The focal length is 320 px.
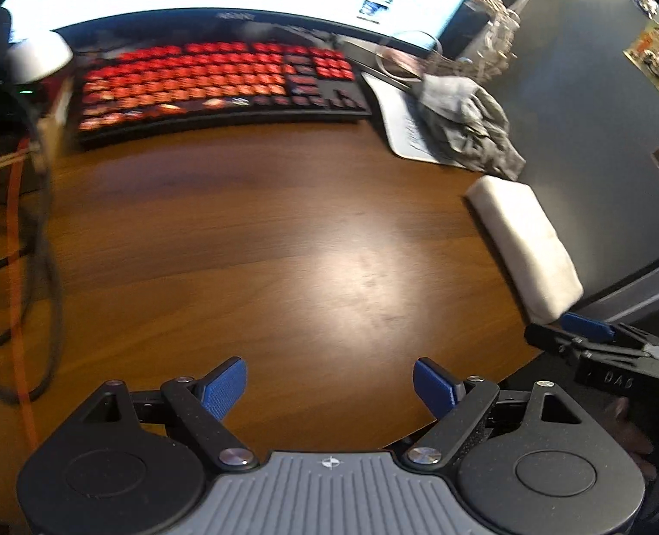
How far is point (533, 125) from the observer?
41.7cm

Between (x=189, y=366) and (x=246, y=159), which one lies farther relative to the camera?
(x=246, y=159)

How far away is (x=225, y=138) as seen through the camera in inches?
12.48

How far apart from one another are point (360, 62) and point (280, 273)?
0.389 m

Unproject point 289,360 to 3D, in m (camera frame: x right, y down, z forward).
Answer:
(-0.031, 0.072, 0.240)

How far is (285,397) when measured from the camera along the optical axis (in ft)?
0.741

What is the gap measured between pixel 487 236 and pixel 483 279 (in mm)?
78

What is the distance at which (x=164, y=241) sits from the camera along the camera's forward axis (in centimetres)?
24.5

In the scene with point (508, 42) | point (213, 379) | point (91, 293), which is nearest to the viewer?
point (213, 379)

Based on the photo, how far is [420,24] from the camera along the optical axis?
36.3 cm

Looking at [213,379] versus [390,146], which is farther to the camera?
[390,146]

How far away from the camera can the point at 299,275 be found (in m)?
0.277

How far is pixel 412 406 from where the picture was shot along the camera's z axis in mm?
258

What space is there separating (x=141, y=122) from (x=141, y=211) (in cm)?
10.4

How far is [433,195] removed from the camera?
39.7 centimetres

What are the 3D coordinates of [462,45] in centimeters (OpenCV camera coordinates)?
(23.5, -40.5, 43.8)

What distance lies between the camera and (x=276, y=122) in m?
0.352

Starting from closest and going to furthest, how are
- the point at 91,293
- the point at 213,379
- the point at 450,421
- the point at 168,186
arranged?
the point at 450,421 → the point at 213,379 → the point at 91,293 → the point at 168,186

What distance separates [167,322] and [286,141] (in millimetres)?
237

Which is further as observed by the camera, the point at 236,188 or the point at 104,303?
the point at 236,188

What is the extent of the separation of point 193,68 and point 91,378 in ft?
1.098

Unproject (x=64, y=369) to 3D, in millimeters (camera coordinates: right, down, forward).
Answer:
(-198, 71, 168)

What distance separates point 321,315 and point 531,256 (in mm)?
285
